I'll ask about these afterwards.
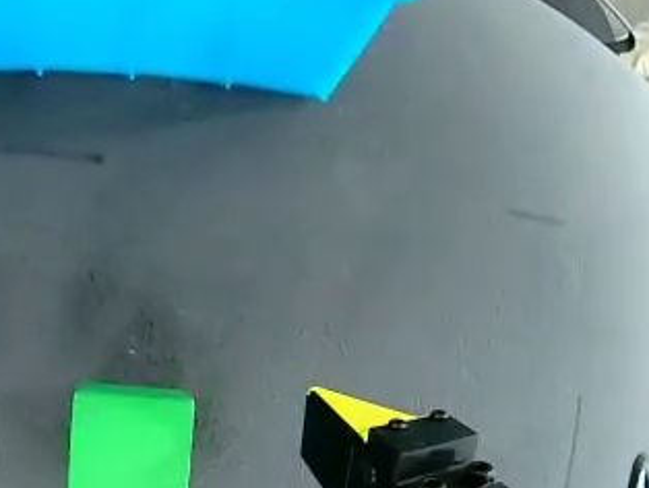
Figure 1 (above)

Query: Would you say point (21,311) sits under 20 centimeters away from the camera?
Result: yes
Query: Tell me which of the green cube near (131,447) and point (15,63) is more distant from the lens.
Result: point (15,63)
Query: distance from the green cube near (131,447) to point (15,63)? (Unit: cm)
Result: ~12.9 centimeters
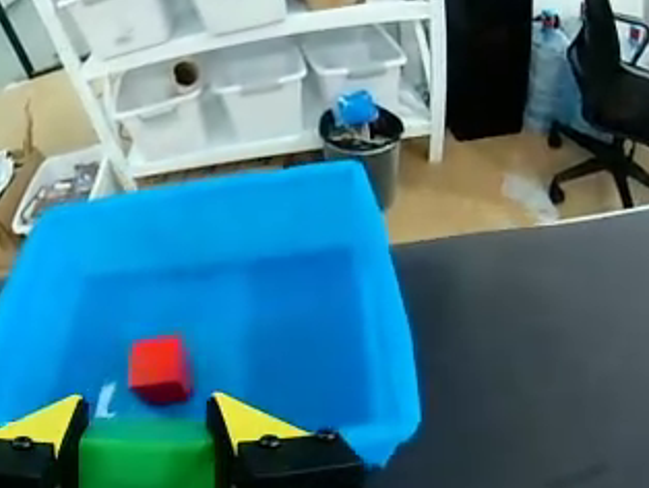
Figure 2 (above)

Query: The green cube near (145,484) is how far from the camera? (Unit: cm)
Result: ~8.3 centimeters
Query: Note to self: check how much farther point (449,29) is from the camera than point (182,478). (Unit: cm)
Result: ~127.5 centimeters
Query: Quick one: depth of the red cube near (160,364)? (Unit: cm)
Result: ~22.0 centimeters
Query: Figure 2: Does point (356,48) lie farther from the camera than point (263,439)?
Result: yes
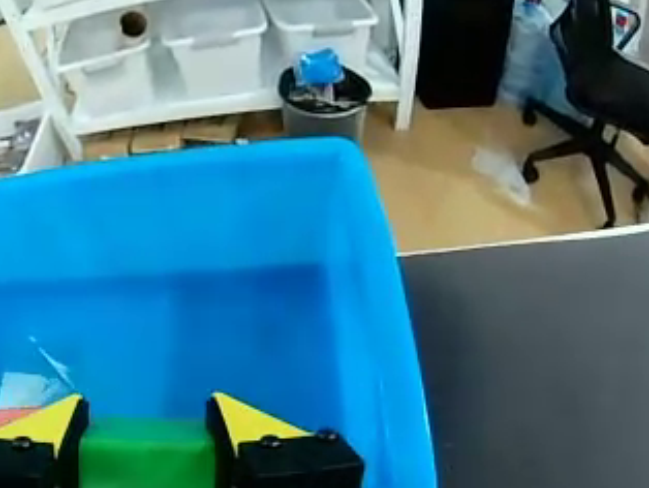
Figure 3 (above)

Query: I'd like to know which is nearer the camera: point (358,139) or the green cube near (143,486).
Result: the green cube near (143,486)
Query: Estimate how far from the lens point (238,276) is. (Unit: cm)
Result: ~19.9 centimeters
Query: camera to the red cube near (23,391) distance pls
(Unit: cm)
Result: ~15.4 centimeters
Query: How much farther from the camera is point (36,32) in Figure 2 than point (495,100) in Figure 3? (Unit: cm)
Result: 92.9 centimeters
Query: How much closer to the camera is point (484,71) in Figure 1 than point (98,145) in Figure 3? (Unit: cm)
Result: 109.5 centimeters
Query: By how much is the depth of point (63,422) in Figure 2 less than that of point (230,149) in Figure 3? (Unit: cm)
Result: 7.7 centimeters
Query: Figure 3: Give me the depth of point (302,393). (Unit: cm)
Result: ~16.9 centimeters
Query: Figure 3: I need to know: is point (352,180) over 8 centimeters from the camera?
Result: yes
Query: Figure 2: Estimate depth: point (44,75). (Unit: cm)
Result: ~248.9 centimeters
